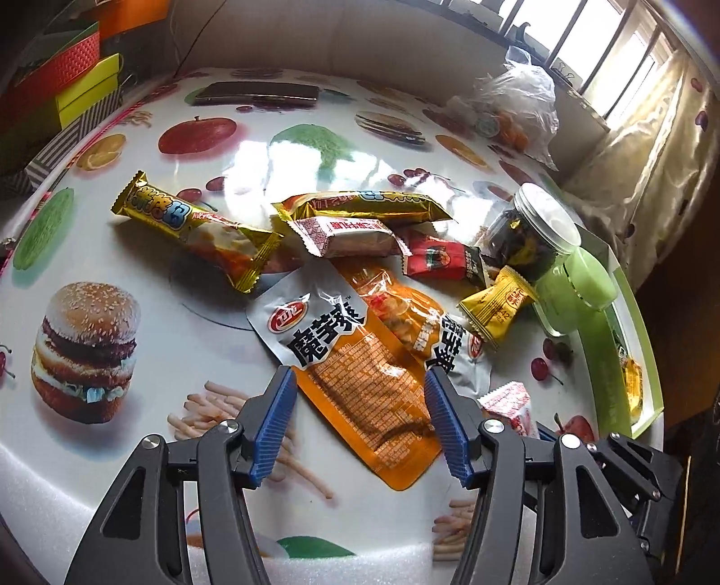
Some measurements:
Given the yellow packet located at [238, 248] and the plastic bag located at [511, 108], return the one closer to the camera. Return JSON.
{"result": "yellow packet"}
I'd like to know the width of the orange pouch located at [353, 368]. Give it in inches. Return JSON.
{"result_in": 2.1}
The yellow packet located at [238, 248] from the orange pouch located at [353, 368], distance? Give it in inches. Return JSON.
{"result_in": 3.3}
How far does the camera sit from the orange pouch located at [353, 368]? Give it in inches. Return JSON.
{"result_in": 5.1}
